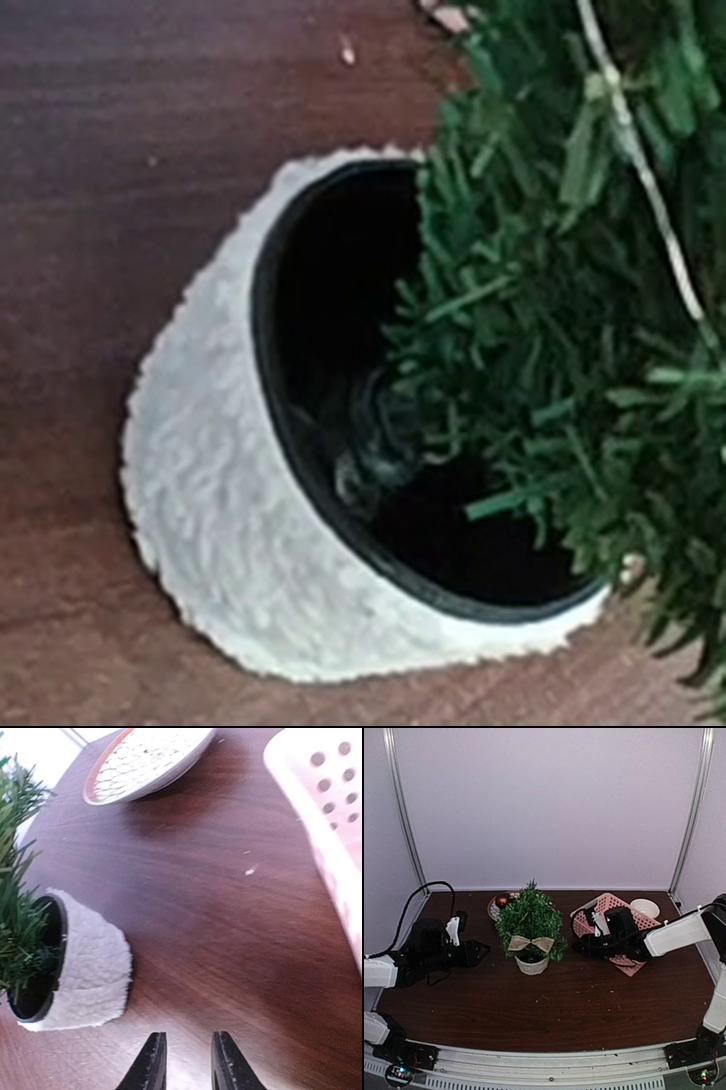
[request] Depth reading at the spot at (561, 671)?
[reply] About 31 centimetres.
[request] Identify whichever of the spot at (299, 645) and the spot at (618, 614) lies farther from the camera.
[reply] The spot at (618, 614).
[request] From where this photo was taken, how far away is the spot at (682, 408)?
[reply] About 12 centimetres.
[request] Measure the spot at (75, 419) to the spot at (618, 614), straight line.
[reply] About 17 centimetres.
